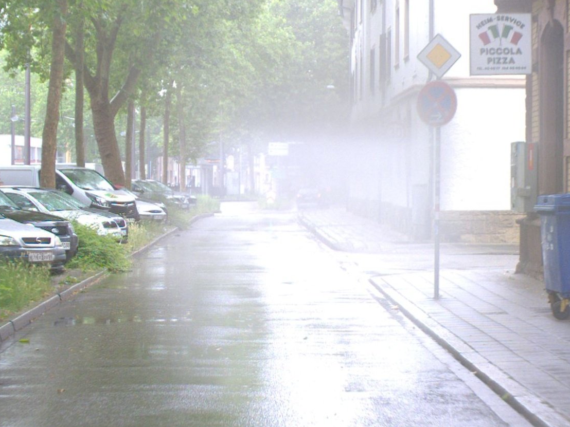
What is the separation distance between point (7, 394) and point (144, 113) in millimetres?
57618

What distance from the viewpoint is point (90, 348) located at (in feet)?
54.0

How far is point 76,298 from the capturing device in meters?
23.1

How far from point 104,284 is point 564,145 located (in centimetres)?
727

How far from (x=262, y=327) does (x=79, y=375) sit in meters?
8.49

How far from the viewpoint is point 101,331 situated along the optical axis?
18.2 m

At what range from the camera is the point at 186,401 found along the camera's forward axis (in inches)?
483

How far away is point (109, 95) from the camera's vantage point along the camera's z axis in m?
61.3

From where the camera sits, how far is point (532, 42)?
25802mm

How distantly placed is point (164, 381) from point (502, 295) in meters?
10.1

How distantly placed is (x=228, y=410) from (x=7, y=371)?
3.25 m

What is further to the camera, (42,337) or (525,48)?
(525,48)

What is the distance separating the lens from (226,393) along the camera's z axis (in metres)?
12.9

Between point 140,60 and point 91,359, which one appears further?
point 140,60

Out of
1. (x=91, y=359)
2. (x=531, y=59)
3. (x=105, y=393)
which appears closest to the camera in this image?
(x=105, y=393)

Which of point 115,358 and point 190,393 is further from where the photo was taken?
point 115,358

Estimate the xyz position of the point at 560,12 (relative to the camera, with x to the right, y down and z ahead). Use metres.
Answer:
(3.96, -2.87, 25.35)

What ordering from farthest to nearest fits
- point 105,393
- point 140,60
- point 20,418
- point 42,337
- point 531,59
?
point 140,60, point 531,59, point 42,337, point 105,393, point 20,418

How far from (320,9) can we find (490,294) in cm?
421

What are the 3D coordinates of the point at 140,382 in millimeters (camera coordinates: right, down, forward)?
(-1132, 1313, 13801)

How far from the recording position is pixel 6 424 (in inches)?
446

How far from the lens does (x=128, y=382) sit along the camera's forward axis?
13.6m

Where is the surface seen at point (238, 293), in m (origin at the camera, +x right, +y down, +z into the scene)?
(-0.60, 1.02, 22.64)
